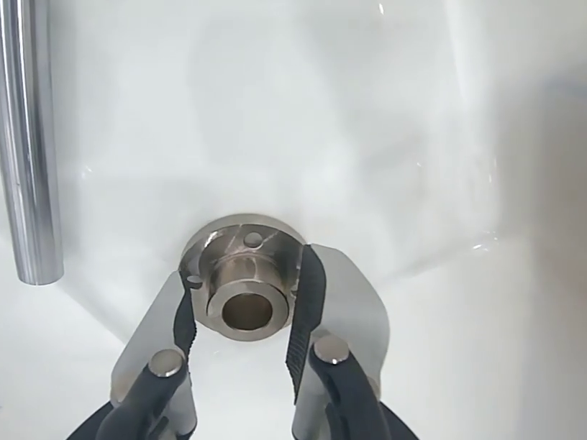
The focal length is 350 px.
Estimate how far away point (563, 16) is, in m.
0.107
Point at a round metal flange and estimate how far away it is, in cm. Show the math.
Pixel: (240, 265)
Edge pixels: (227, 337), (249, 214)
Span in the image = √((249 − 227)² + (337 − 214)²) = 125 px
Physical span ≈ 4.7 cm
Distance from the camera = focal length × physical span / span in the image = 350 × 4.7 / 125 = 13.2 cm
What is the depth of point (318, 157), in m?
0.129
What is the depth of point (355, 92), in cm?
11.9
